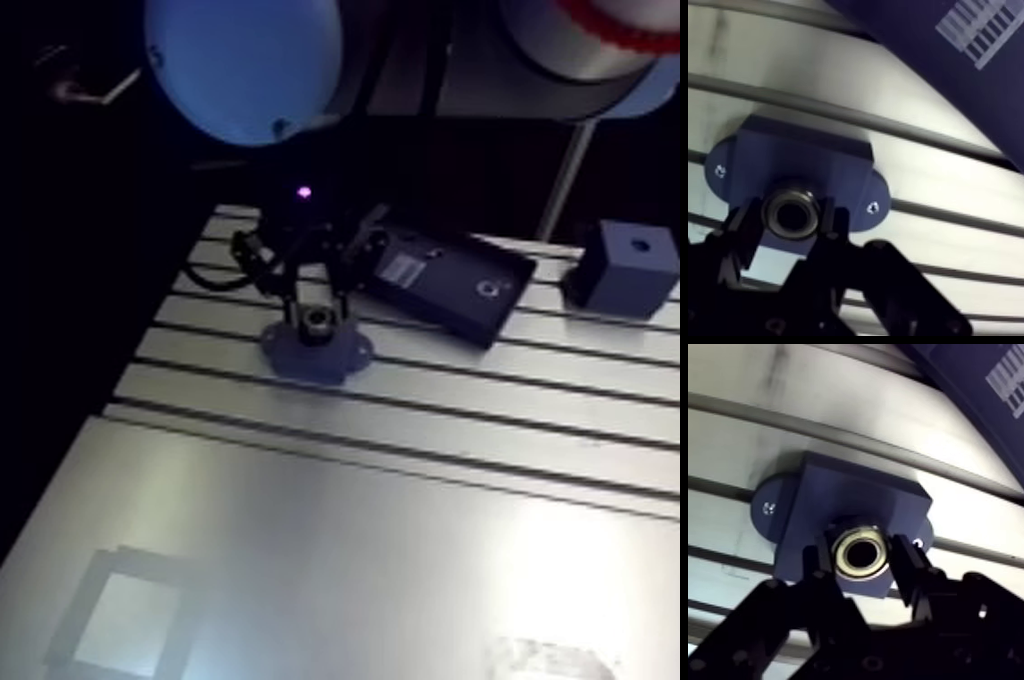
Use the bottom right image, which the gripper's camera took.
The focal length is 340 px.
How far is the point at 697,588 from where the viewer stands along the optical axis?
0.737 feet

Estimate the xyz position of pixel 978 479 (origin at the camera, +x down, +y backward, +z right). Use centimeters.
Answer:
(-2.2, -22.7, 8.6)

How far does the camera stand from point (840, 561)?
17.8cm

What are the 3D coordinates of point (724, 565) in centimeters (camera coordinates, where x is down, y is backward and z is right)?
(3.6, -21.9, -8.8)

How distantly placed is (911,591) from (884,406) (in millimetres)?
102

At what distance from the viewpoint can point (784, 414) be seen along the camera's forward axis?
186mm

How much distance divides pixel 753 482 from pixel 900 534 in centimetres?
9.0

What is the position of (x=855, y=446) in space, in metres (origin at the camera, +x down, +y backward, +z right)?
(-0.039, -0.200, 0.000)

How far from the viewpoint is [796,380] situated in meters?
0.17

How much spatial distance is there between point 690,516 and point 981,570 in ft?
0.71

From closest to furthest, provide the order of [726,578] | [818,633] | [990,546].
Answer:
[818,633] → [726,578] → [990,546]

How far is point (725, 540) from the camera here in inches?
8.28

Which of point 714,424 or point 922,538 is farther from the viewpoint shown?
point 922,538

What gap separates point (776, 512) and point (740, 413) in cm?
6.2

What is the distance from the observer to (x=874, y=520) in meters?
0.19

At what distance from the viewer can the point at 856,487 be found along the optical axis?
7.12 inches

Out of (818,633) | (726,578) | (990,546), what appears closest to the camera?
(818,633)

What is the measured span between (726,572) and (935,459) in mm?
159

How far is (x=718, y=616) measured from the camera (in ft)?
0.79

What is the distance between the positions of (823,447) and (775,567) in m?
0.07

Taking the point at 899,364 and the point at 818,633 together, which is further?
the point at 899,364

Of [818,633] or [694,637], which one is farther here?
[694,637]

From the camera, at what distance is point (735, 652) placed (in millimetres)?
90
